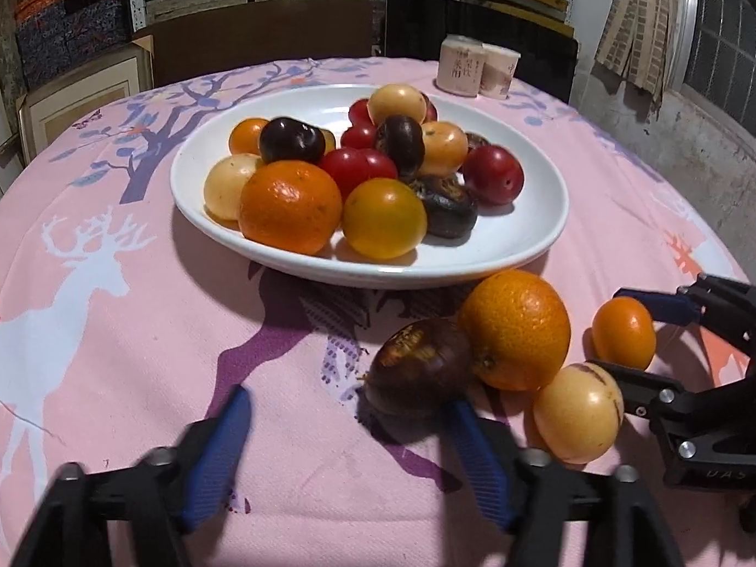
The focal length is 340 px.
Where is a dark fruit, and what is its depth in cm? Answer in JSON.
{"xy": [421, 375], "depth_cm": 10.2}
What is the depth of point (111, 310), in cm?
14.1
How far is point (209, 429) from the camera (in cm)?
8.5
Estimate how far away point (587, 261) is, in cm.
18.0
